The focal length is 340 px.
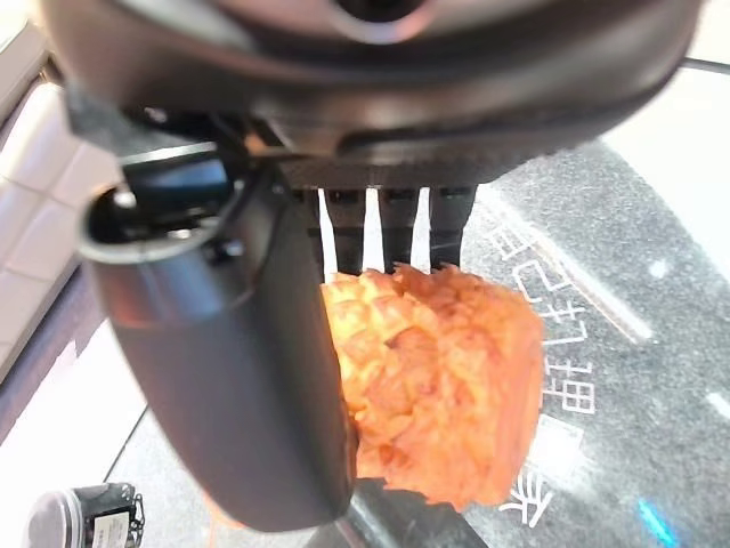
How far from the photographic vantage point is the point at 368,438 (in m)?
0.092

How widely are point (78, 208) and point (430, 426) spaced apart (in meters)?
1.191

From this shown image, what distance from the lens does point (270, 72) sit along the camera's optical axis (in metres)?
0.041

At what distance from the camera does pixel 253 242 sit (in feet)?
0.153

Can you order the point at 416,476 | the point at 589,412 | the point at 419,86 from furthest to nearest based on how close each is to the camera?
the point at 589,412 → the point at 416,476 → the point at 419,86

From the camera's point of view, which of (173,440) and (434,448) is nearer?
(173,440)

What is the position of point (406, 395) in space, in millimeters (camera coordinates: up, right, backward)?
(-30, 12, -94)

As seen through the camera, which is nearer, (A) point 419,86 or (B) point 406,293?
(A) point 419,86

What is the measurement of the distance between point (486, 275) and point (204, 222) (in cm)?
16.6

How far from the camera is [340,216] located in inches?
5.14

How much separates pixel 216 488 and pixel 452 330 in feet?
0.240

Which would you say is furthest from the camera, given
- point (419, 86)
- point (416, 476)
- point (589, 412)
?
point (589, 412)

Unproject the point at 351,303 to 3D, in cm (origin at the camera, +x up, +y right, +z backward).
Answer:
(-0.6, -0.4, -11.6)

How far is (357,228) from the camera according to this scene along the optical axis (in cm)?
14.0

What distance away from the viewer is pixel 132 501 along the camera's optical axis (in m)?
0.247

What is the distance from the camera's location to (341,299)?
11.9cm

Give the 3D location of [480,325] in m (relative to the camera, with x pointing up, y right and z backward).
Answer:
(-0.013, 0.037, -0.108)

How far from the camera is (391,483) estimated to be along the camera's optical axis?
0.299ft

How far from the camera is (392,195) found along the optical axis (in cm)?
11.7

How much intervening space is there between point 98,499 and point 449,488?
0.264 m

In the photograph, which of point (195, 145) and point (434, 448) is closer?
point (195, 145)

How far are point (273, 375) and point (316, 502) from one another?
3.6 cm

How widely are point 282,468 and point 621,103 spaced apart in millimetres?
77
